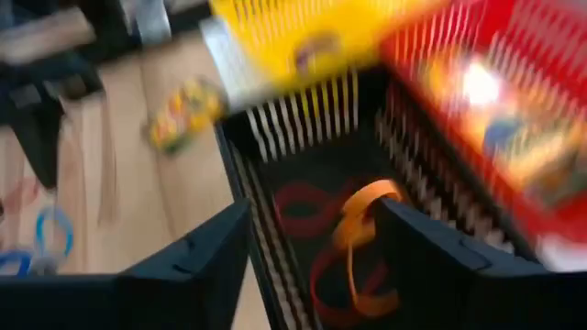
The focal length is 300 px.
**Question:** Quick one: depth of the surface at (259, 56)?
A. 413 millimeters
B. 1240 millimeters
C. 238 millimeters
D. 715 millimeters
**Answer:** C.

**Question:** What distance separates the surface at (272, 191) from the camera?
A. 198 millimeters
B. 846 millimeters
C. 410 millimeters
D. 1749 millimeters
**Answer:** A.

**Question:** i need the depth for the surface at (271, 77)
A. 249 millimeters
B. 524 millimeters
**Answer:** A.

